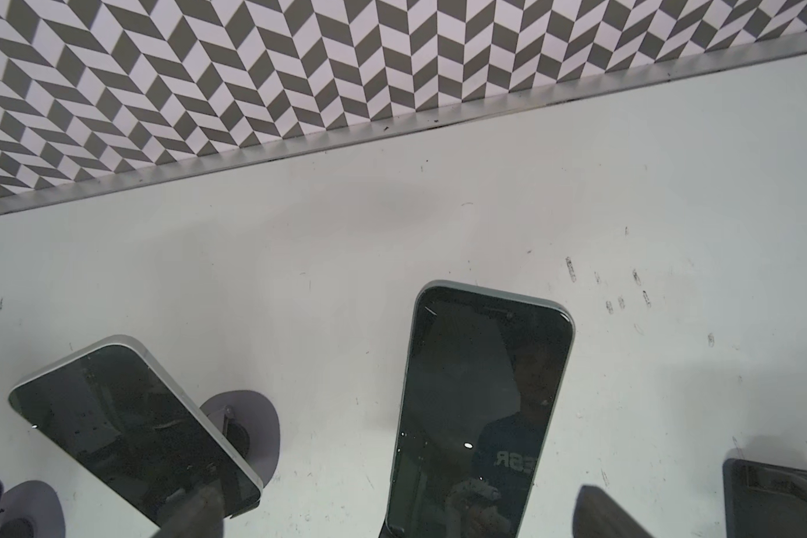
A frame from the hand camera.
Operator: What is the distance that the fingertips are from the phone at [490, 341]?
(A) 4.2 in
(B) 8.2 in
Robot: A
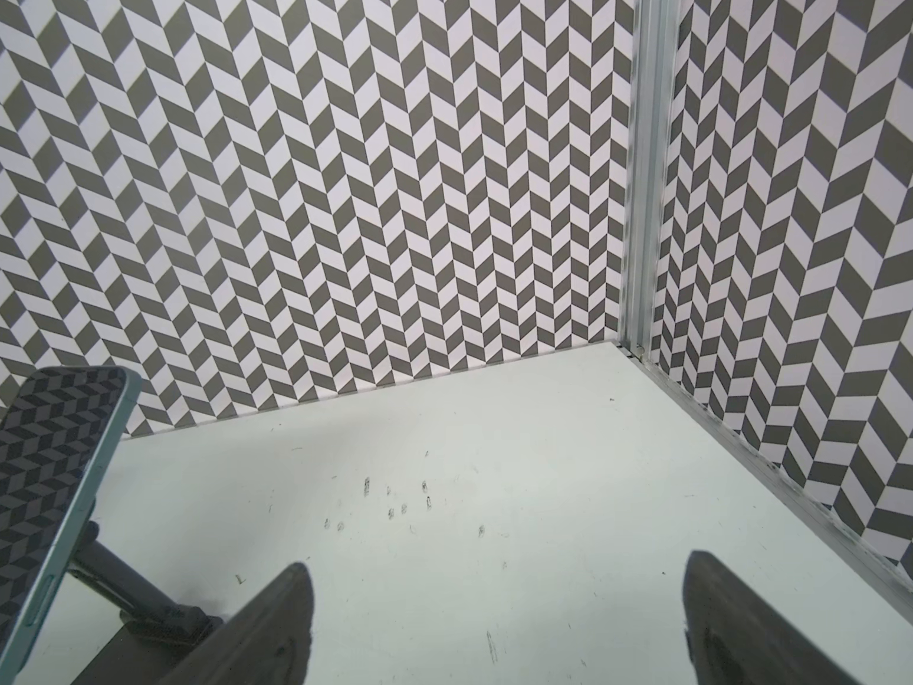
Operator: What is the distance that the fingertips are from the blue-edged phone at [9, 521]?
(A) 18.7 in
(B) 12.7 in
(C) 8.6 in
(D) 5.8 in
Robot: C
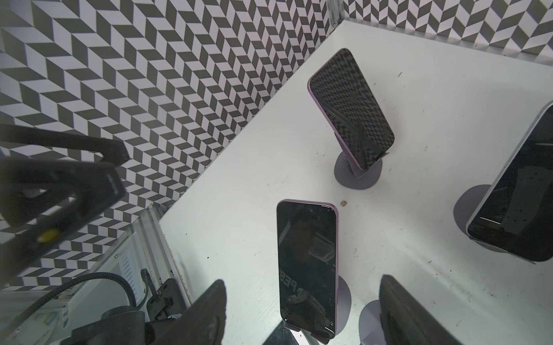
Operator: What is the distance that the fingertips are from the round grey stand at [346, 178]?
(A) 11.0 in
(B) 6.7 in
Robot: A
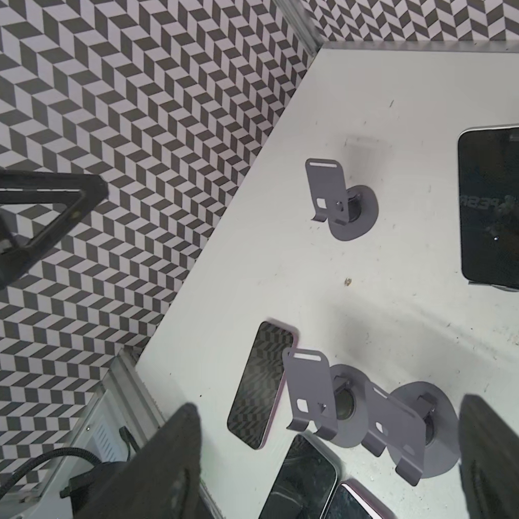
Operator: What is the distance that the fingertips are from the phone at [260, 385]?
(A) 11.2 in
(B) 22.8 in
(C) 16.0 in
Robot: C
